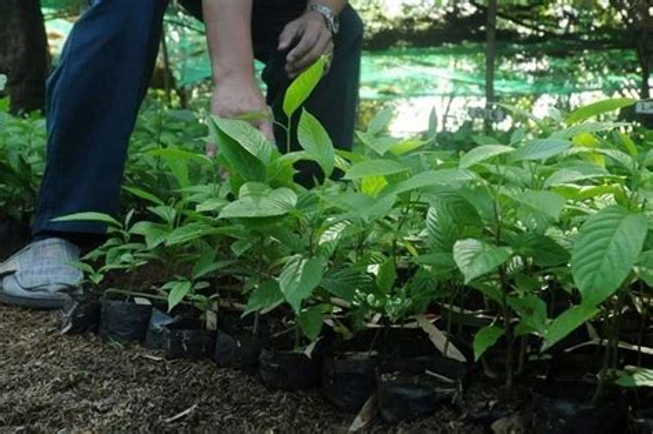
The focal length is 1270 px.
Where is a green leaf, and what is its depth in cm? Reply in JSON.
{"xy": [606, 252], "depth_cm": 173.8}
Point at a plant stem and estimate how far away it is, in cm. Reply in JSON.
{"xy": [507, 328], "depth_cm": 198.7}
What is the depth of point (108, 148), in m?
2.748
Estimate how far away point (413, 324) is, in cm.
216.6
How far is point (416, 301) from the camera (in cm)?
206.2
